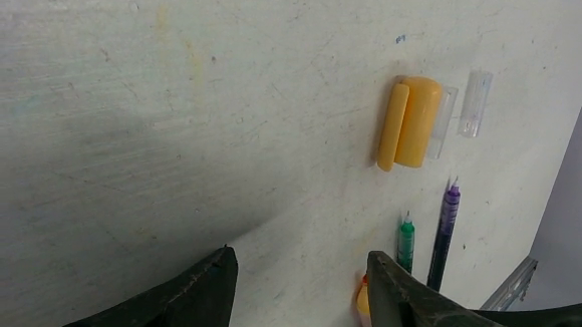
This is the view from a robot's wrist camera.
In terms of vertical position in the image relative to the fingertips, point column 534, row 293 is further down.
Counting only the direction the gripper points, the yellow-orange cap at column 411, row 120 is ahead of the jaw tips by 2.6 inches.
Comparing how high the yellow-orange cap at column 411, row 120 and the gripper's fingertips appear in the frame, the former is higher.
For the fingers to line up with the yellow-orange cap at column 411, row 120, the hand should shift 2.0 inches to the right.
